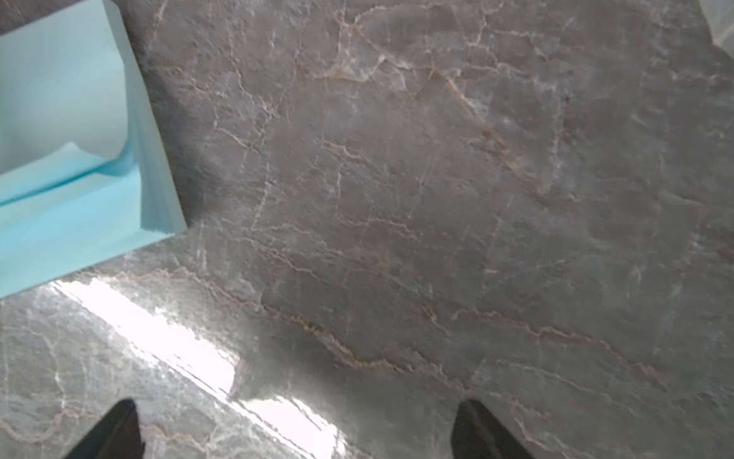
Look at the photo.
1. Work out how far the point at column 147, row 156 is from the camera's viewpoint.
approx. 12.2 centimetres
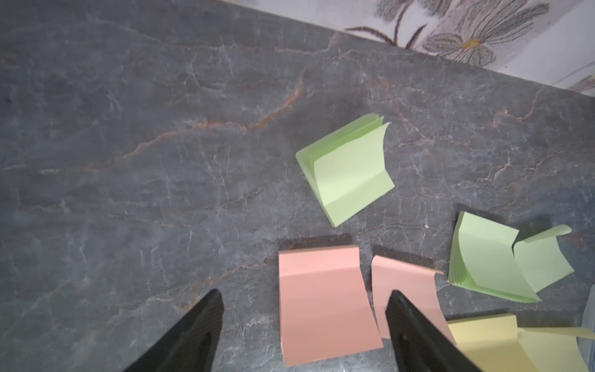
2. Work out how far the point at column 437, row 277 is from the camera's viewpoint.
approx. 21.8 centimetres
